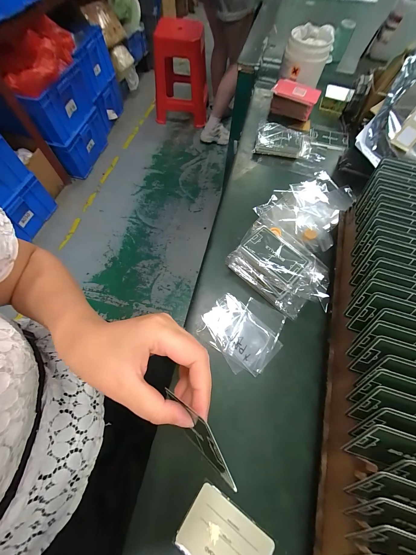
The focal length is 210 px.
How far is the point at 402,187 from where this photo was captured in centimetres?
26.8

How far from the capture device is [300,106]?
46.6 cm

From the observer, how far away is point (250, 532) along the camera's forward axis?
212 millimetres

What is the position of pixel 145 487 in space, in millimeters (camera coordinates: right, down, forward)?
(-67, 225, 228)

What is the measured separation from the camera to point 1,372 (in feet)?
0.601

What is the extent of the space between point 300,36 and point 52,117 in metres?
1.231

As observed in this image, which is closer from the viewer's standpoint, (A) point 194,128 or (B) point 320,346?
(B) point 320,346

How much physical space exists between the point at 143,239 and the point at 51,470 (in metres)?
1.077

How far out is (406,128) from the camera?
0.374 meters

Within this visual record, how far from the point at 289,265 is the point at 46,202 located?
141.6 centimetres

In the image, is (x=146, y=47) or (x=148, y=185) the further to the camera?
(x=146, y=47)

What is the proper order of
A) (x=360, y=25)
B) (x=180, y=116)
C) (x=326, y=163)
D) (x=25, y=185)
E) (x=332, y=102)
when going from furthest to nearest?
(x=180, y=116) > (x=25, y=185) > (x=360, y=25) > (x=332, y=102) > (x=326, y=163)

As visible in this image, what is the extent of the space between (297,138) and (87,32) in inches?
73.42

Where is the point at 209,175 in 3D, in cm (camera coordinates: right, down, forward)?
(1.2, -71.3, 148.6)

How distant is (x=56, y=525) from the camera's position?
0.279 m

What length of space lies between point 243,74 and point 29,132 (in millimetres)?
1178

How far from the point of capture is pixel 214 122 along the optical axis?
1.554 metres

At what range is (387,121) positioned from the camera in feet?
1.328

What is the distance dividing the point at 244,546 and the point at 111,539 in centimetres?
21.3

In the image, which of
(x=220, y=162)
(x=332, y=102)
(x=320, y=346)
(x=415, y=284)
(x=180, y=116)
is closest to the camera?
(x=415, y=284)

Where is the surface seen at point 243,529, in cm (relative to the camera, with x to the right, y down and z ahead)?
(3.5, 25.3, 21.3)

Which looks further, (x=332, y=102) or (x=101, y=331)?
(x=332, y=102)

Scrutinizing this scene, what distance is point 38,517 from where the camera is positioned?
0.854ft
